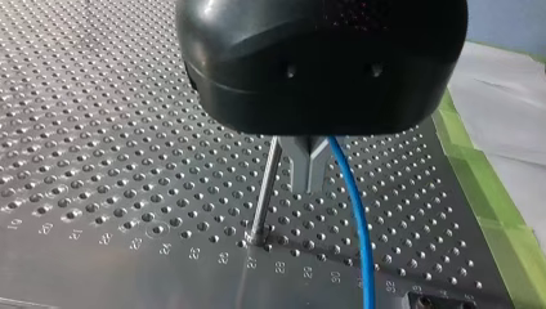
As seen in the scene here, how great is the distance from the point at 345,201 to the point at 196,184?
0.421ft

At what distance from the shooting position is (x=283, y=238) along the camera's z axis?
0.30m

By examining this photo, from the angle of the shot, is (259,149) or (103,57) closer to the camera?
(259,149)

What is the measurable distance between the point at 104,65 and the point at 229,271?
1.004 ft

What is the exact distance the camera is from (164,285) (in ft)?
0.81

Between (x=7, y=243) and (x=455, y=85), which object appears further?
(x=455, y=85)

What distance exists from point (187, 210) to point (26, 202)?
0.11 m

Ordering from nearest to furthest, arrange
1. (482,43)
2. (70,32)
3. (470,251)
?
1. (470,251)
2. (70,32)
3. (482,43)

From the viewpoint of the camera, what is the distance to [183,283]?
250 mm

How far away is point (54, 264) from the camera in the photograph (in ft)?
0.80

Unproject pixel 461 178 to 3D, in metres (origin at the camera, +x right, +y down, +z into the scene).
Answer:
(0.188, 0.012, 0.401)

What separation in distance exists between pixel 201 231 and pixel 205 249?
0.02 meters

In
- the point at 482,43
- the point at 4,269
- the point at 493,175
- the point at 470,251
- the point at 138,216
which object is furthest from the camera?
the point at 482,43

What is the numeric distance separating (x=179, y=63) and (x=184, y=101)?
0.09 meters

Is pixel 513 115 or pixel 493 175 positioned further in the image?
pixel 513 115

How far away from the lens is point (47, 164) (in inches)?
12.15

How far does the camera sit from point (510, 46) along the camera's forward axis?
0.83 m

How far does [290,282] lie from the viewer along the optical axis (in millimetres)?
266

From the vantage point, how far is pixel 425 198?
1.193ft

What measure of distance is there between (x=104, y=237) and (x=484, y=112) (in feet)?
1.68

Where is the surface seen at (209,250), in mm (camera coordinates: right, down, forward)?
(-48, 59, 274)

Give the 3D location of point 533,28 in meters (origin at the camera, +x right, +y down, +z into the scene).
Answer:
(0.580, -0.312, 0.884)

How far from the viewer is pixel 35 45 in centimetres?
44.9
